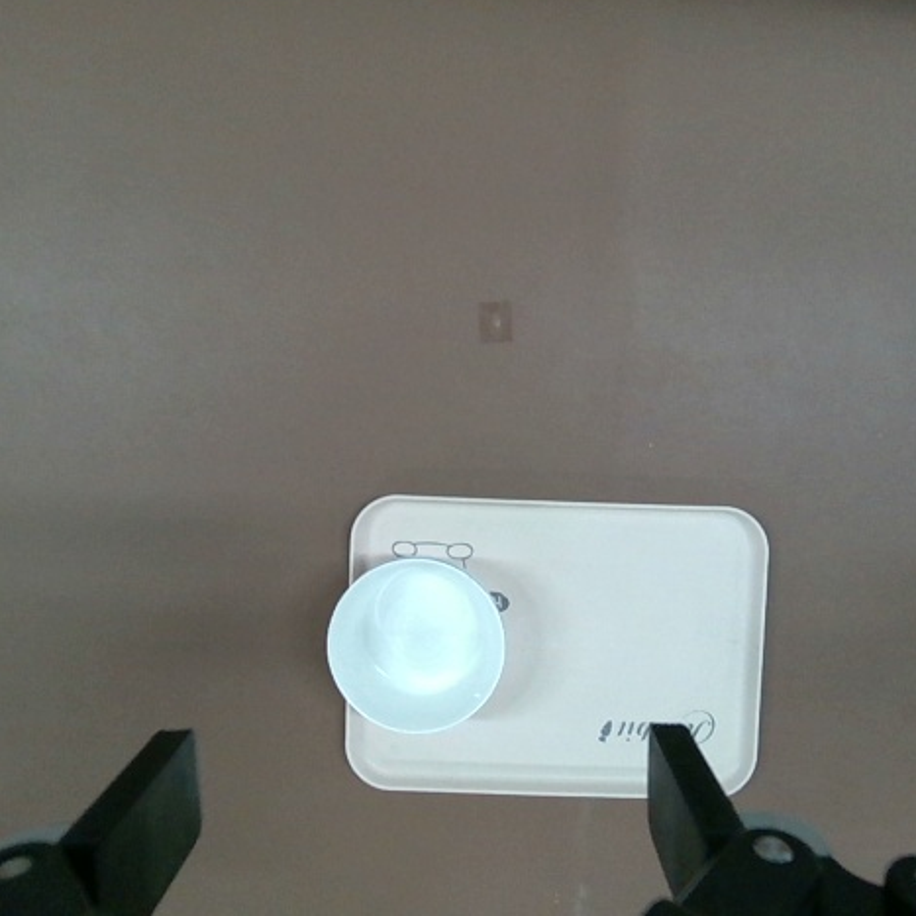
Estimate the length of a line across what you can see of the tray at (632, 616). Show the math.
Physical size ≈ 22.2 cm
Opposite edges: (550, 795), (560, 503)
Apparent size = √((560 - 550)² + (795 - 503)²) = 292 px
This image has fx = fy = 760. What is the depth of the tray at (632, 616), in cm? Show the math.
Depth = focal length · physical size / apparent size = 760 · 22.2 / 292 = 57.8 cm
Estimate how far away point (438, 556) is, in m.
0.563
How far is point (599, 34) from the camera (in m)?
0.546
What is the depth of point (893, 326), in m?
0.557
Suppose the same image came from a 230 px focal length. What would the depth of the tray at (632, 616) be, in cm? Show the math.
Depth = focal length · physical size / apparent size = 230 · 22.2 / 292 = 17.5 cm
